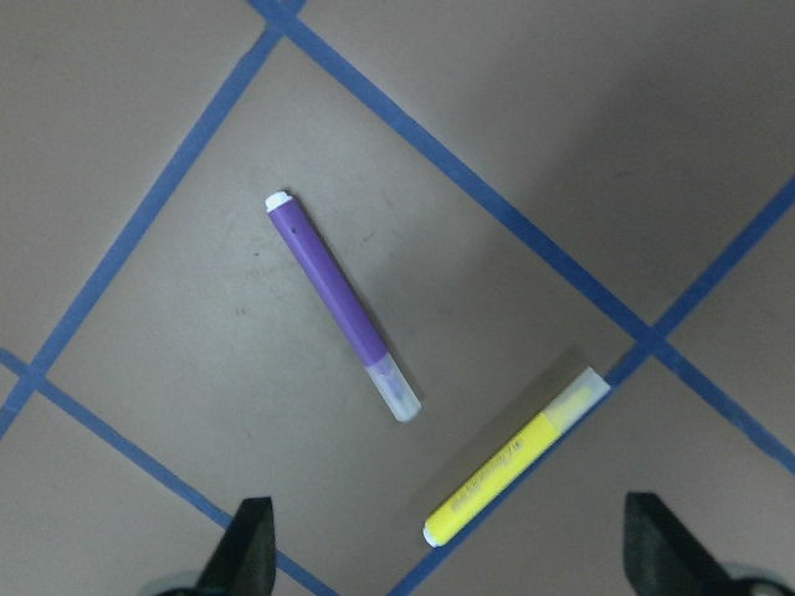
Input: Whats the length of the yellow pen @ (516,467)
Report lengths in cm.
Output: Probably 13.2 cm.
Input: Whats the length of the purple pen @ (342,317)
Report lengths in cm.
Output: Probably 13.7 cm.
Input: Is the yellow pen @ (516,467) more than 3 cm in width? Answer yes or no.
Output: No.
